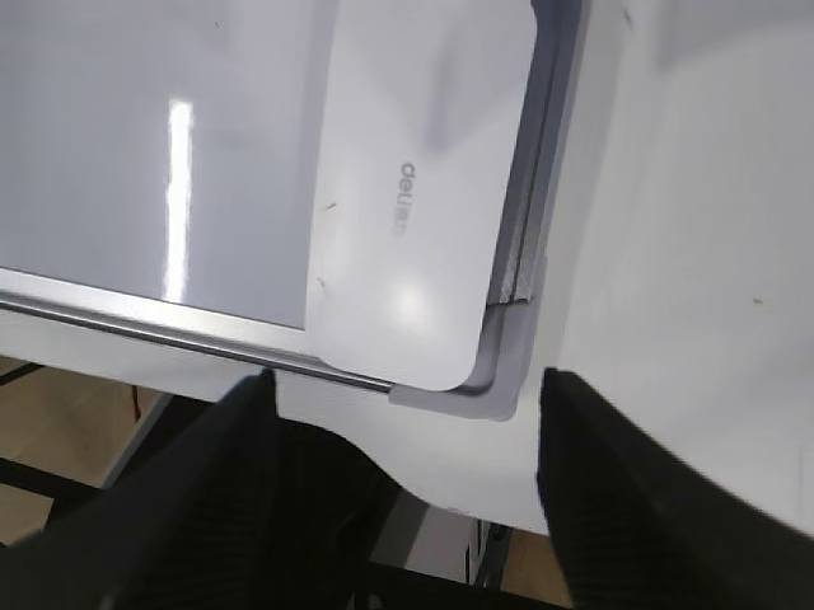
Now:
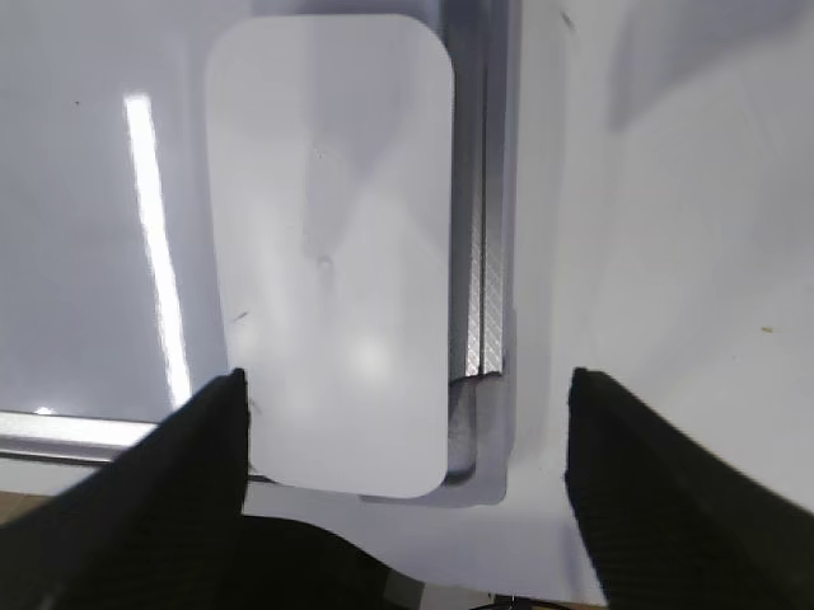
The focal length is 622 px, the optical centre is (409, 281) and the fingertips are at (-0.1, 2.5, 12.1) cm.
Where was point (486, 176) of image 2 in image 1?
[542, 141]
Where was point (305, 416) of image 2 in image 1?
[361, 310]
